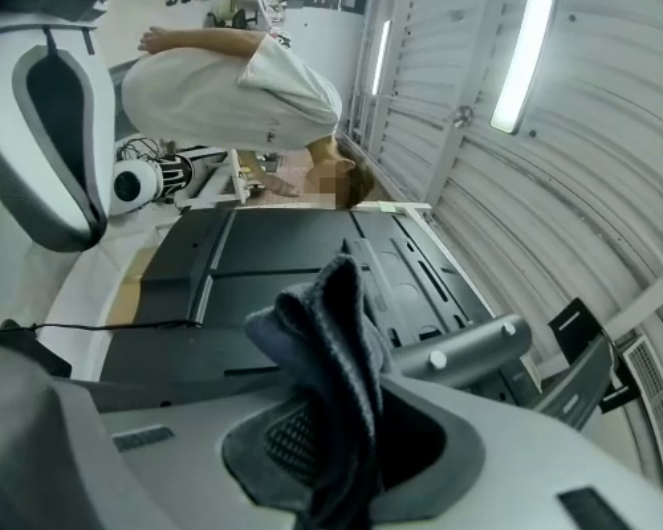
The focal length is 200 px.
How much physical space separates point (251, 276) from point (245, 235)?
13.9 centimetres

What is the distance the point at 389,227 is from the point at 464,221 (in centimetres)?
179.1

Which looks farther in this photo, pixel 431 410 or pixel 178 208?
pixel 178 208

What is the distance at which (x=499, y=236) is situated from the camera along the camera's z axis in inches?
55.13

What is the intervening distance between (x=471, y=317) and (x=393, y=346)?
0.27 m

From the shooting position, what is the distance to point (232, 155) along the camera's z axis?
1.84 m

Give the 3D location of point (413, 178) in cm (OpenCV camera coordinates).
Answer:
(116.7, -129.7, 270.2)

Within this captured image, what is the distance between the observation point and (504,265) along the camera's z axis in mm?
1345

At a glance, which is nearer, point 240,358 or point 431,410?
point 431,410

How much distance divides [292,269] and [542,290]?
1.71 meters

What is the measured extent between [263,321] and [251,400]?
3.4 cm

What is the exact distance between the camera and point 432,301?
9.00 inches

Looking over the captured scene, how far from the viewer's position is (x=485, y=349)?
13.0 cm

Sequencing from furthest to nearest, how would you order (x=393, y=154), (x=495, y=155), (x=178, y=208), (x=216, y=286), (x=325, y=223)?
(x=393, y=154) > (x=178, y=208) > (x=495, y=155) > (x=325, y=223) > (x=216, y=286)

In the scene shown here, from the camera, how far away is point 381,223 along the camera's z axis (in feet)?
1.82

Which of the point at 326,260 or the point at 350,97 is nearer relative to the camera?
the point at 326,260

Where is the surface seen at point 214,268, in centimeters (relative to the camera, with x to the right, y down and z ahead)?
(-21.5, 0.4, 34.9)

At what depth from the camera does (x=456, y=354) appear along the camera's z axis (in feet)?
0.41

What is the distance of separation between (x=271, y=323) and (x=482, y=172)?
88.27 inches

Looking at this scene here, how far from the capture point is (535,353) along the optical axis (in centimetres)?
97.3

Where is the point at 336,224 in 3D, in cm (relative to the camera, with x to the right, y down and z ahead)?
(1.1, -10.4, 51.3)

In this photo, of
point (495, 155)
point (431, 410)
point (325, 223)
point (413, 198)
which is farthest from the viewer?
point (413, 198)

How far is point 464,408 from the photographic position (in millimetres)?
53
